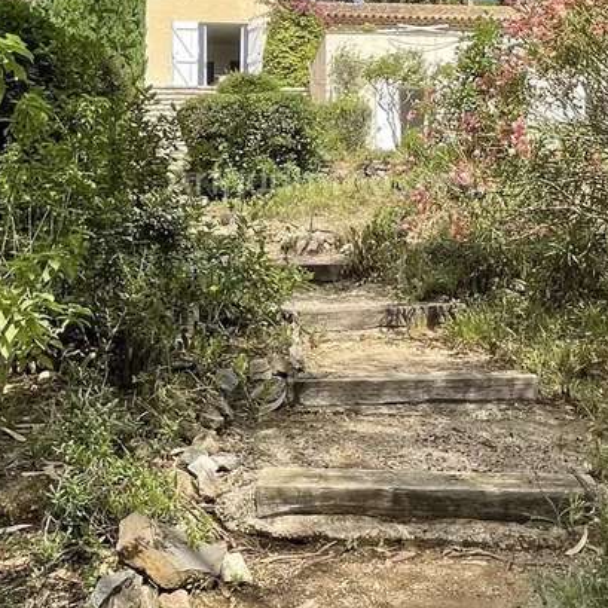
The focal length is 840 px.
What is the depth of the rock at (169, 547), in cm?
259.3
